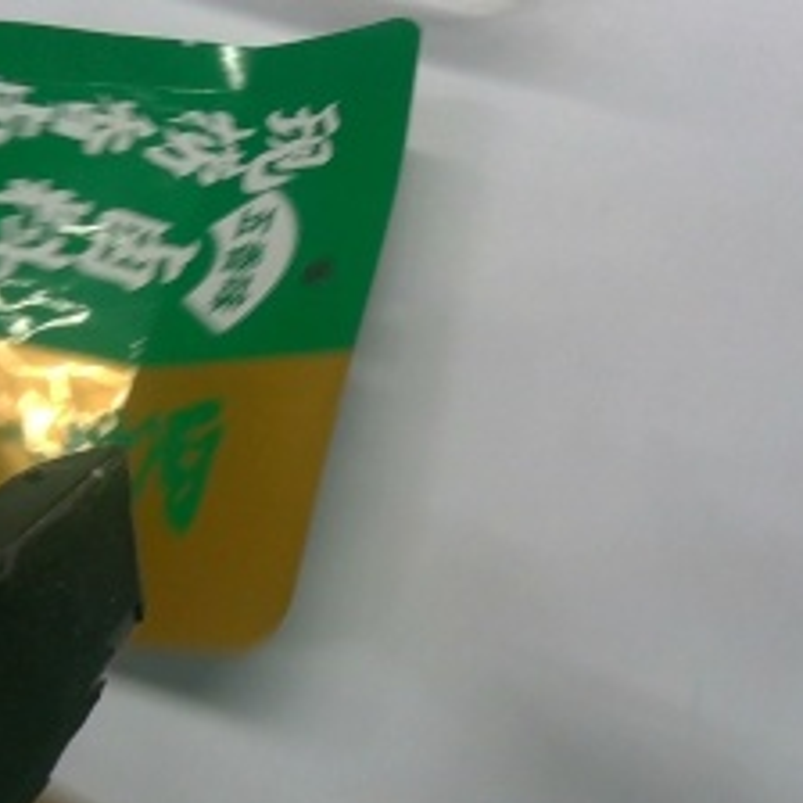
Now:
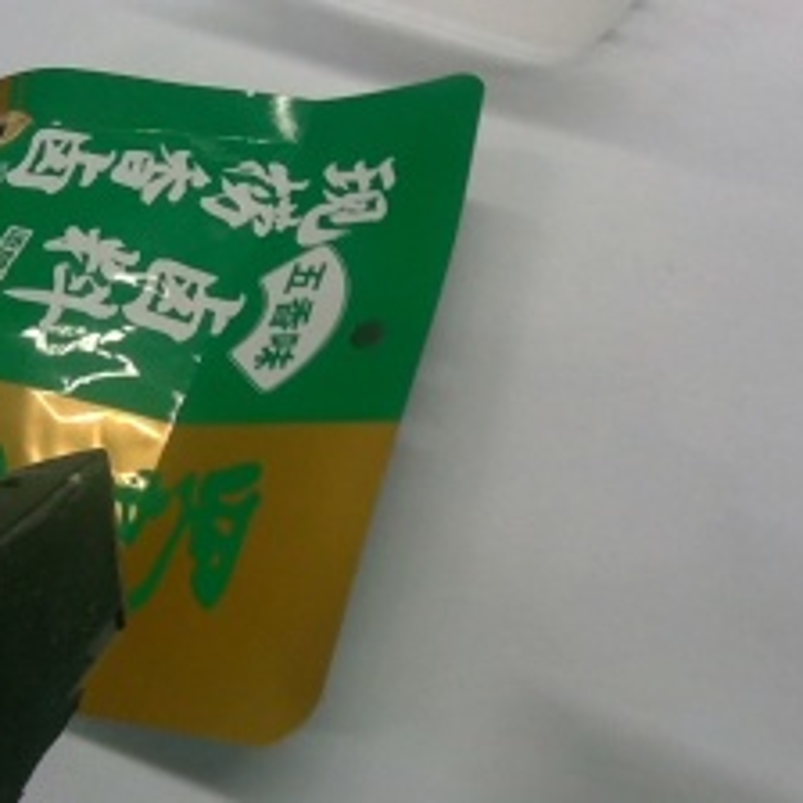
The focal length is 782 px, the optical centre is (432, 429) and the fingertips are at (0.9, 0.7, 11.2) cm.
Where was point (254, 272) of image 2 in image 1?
[205, 218]
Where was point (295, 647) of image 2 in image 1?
[264, 560]
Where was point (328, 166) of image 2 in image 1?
[271, 113]
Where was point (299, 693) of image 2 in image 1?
[268, 605]
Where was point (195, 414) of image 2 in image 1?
[155, 357]
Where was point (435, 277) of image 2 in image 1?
[380, 218]
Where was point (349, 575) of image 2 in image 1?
[311, 494]
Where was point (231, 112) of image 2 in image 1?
[169, 62]
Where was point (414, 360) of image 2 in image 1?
[362, 296]
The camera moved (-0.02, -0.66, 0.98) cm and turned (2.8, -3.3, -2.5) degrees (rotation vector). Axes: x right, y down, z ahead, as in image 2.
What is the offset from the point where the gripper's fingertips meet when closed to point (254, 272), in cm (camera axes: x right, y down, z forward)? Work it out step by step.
Match in image 1: (205, 218)
Lens distortion: small
With the camera's turn undone = (205, 218) rotated by (-2.8, 3.3, 2.5) degrees = (264, 253)
Disparity in y = 253 - 272 = -19 px
Pixels from centre = 253 - 429 = -176 px
Depth = (focal length * move down - pixels from centre * move ahead) / disparity = (782 * (-0.66) - (-176) * 0.98) / (-19) = (-516.12 - (-172.48)) / (-19) = -343.64 / (-19) = 18.1 cm
Right of the camera = (x - centre x) * depth / focal length = (254 - 432) * 18.1 / 782 = -4.1 cm
Down from the camera = (y - centre y) * depth / focal length = (272 - 429) * 18.1 / 782 = -3.6 cm
From the fingertips = (right, down, depth) - fingertips = (-4.1, -3.6, 18.1) - (0.9, 0.7, 11.2) = (-5.0, -4.3, 6.9) cm
Would closing now pinch that exact spot? no
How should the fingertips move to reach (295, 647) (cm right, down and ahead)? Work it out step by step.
Match in image 1: (264, 560)
Lens distortion: small
With the camera's turn undone = (264, 560) rotated by (-2.8, 3.3, 2.5) degrees = (303, 591)
Disparity in y = 591 - 647 = -56 px
Pixels from centre = 591 - 429 = 162 px
Depth = (focal length * move down - pixels from centre * move ahead) / disparity = (782 * (-0.66) - 162 * 0.98) / (-56) = (-516.12 - 158.76) / (-56) = -674.88 / (-56) = 12.1 cm
Right of the camera = (x - centre x) * depth / focal length = (295 - 432) * 12.1 / 782 = -2.1 cm
Down from the camera = (y - centre y) * depth / focal length = (647 - 429) * 12.1 / 782 = 3.4 cm
From the fingertips = (right, down, depth) - fingertips = (-2.1, 3.4, 12.1) - (0.9, 0.7, 11.2) = (-3.0, 2.7, 0.9) cm
Would closing now pinch that exact spot? no
